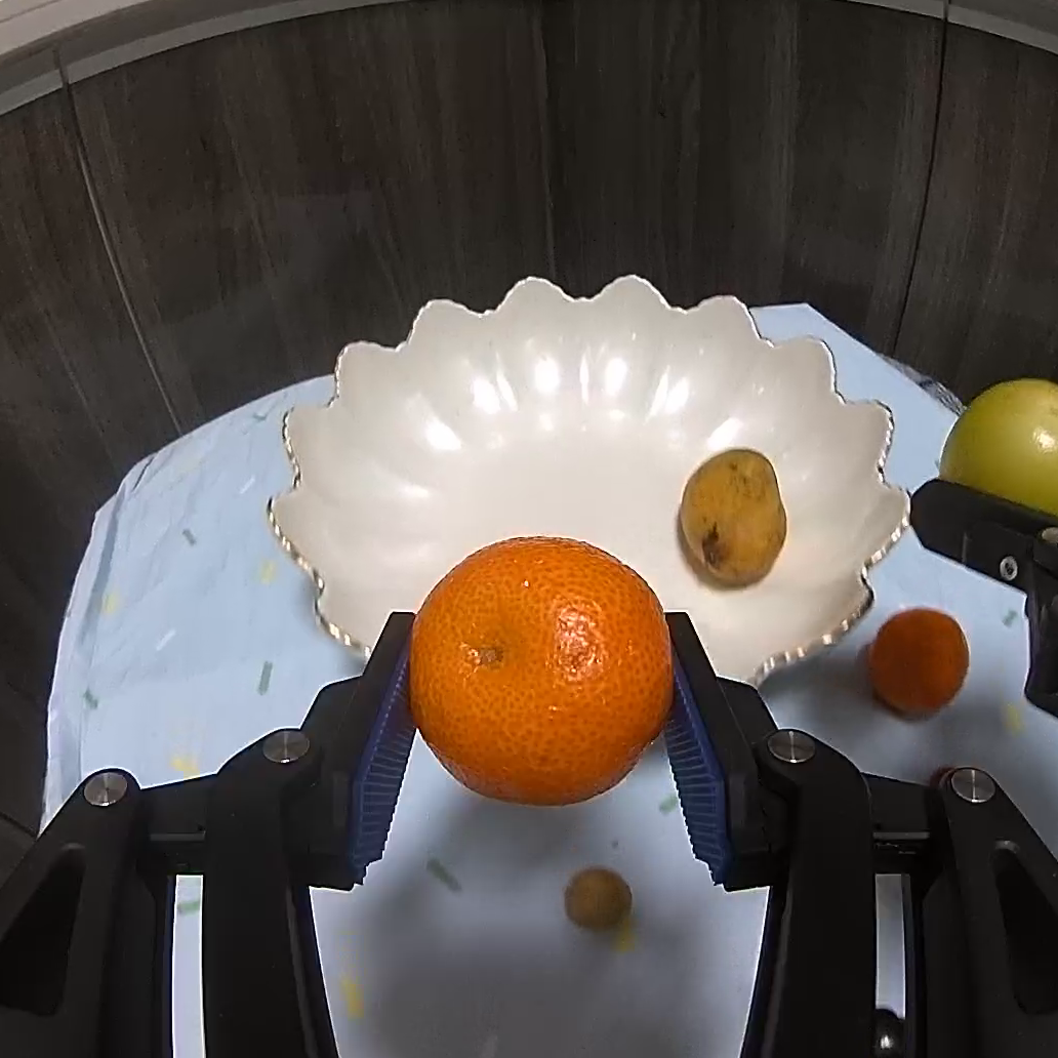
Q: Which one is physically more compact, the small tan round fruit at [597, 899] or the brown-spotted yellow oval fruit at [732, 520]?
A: The small tan round fruit.
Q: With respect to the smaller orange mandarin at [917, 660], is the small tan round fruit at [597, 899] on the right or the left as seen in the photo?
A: Left.
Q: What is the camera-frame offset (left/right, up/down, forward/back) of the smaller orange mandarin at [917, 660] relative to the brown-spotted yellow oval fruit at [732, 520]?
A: Right 6.5 cm, down 5.3 cm, back 5.4 cm.
